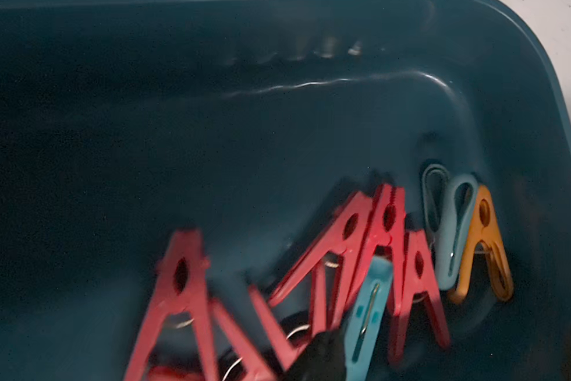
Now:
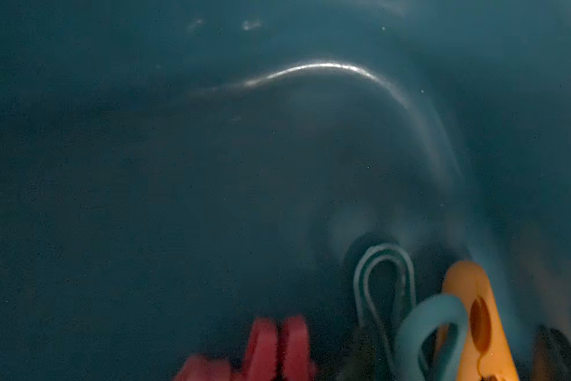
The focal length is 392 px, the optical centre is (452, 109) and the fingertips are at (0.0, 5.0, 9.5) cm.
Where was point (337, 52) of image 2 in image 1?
[423, 67]
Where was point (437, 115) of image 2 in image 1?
[470, 107]
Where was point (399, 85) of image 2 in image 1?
[452, 88]
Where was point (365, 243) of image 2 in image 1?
[428, 161]
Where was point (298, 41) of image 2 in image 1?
[406, 55]
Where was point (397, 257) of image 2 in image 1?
[443, 171]
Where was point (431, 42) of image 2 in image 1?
[469, 70]
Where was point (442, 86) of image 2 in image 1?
[473, 92]
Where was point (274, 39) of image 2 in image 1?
[396, 53]
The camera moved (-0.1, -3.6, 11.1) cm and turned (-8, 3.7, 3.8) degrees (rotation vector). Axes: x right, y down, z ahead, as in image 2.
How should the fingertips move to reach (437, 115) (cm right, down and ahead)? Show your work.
Match in image 1: (470, 107)
Lens distortion: small
Corrected for the turn = (470, 107) rotated by (8, -3.7, -3.8) degrees = (443, 52)
Parallax in y = 52 - 115 = -63 px
Pixels from centre = 52 - 109 = -57 px
Depth = (focal length * move down - pixels from centre * move ahead) / parallax = (392 * (-3.6) - (-57) * 11.1) / (-63) = (-1411.2 - (-632.7)) / (-63) = -778.5 / (-63) = 12.4 cm
Right of the camera = (x - centre x) * depth / focal length = (437 - 452) * 12.4 / 392 = -0.5 cm
Down from the camera = (y - centre y) * depth / focal length = (115 - 109) * 12.4 / 392 = 0.2 cm
From the fingertips = (right, down, depth) - fingertips = (-0.5, 0.2, 12.4) - (0.0, 5.0, 9.5) = (-0.5, -4.8, 2.9) cm
Would closing now pinch that exact spot? no
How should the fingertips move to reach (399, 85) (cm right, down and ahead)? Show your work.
Match in image 1: (452, 88)
Lens distortion: small
Corrected for the turn = (452, 88) rotated by (8, -3.7, -3.8) degrees = (423, 33)
Parallax in y = 33 - 85 = -52 px
Pixels from centre = 33 - 109 = -76 px
Depth = (focal length * move down - pixels from centre * move ahead) / parallax = (392 * (-3.6) - (-76) * 11.1) / (-52) = (-1411.2 - (-843.6)) / (-52) = -567.6 / (-52) = 10.9 cm
Right of the camera = (x - centre x) * depth / focal length = (399 - 452) * 10.9 / 392 = -1.5 cm
Down from the camera = (y - centre y) * depth / focal length = (85 - 109) * 10.9 / 392 = -0.7 cm
From the fingertips = (right, down, depth) - fingertips = (-1.5, -0.7, 10.9) - (0.0, 5.0, 9.5) = (-1.5, -5.7, 1.4) cm
Would closing now pinch that exact spot? no
